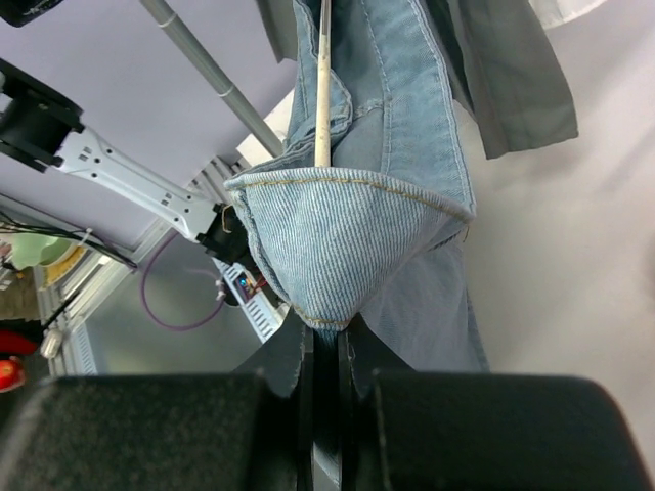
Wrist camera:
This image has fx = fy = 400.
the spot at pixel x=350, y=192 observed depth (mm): 103
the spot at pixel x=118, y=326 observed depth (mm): 823
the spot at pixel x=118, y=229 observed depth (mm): 855
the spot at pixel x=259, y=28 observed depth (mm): 760
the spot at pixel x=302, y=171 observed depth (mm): 107
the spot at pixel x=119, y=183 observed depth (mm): 500
